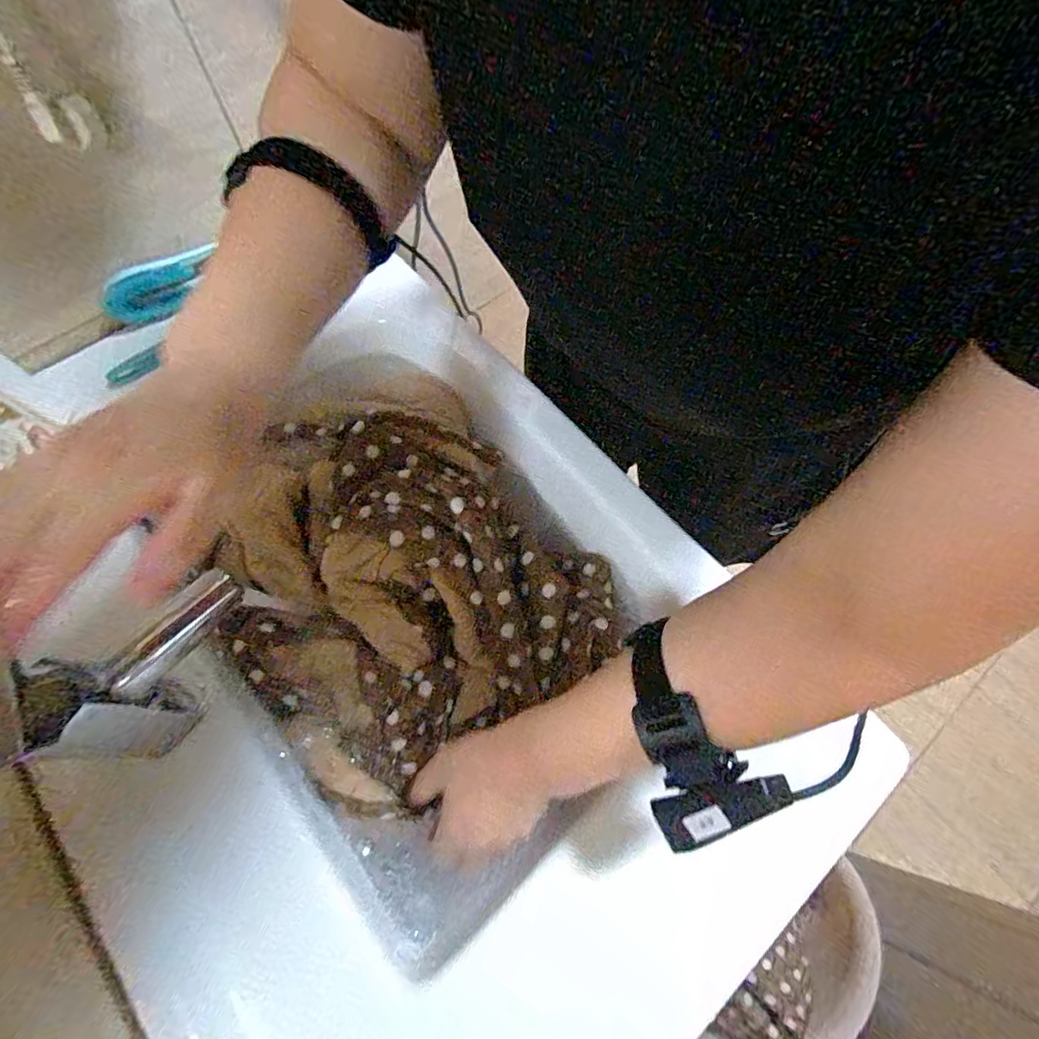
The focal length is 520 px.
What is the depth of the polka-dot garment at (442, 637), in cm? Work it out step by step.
Edges: (276, 424), (502, 723)
Physical span ≈ 32.7 cm
Apparent span = √((502 - 276)² + (723 - 424)²) = 375 px
Depth = focal length · physical span / apparent span = 520 · 32.7 / 375 = 45.3 cm
